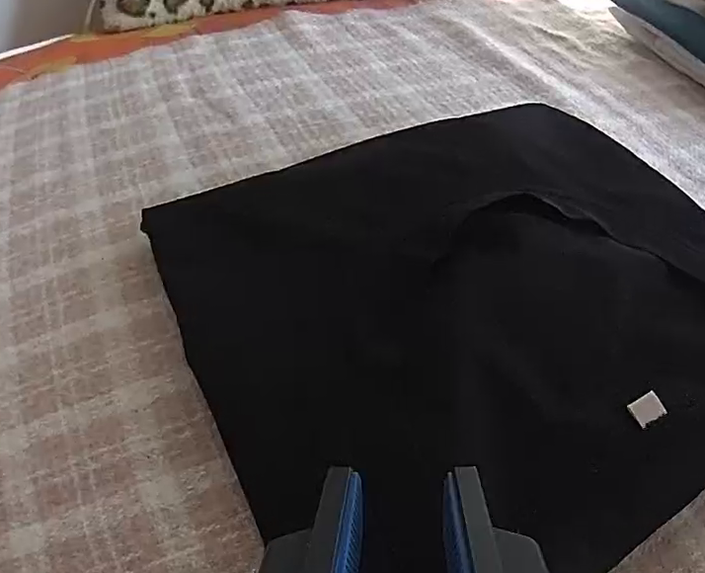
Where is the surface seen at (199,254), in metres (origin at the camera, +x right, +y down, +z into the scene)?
(-0.061, -0.013, 0.237)

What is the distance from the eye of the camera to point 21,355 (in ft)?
0.686

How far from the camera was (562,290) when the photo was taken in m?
0.216

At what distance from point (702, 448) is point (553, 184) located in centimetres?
13.7

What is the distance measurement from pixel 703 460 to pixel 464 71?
0.963 ft

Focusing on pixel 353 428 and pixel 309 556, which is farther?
pixel 353 428

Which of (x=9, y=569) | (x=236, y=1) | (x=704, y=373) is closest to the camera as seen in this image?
(x=9, y=569)

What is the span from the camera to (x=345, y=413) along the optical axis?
187mm

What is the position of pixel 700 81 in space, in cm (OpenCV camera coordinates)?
(27.3, -16.9, 40.9)

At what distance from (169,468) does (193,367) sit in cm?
3.7

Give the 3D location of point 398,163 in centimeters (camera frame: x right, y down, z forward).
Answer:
(2.0, -5.5, 26.8)

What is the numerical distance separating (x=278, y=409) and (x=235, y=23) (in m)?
0.364

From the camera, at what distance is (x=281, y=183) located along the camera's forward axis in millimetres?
261

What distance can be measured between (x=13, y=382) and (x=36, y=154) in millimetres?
160

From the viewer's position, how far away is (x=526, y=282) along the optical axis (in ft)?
0.715

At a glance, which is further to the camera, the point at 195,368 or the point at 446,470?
the point at 195,368

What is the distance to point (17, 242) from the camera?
0.834ft

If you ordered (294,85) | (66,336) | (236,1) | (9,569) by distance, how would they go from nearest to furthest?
(9,569), (66,336), (294,85), (236,1)

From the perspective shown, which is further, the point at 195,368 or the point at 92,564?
the point at 195,368

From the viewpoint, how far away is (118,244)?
0.253 metres

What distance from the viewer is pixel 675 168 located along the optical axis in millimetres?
317

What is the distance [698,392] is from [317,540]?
0.162 meters

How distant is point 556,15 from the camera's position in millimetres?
486
